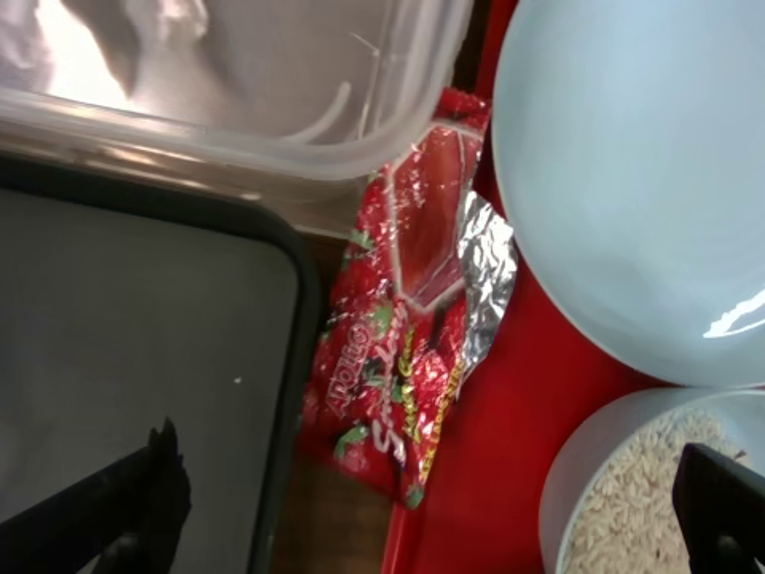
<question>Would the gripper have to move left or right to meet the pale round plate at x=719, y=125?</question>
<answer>right</answer>
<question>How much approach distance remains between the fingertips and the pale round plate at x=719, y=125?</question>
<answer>14.4 cm</answer>
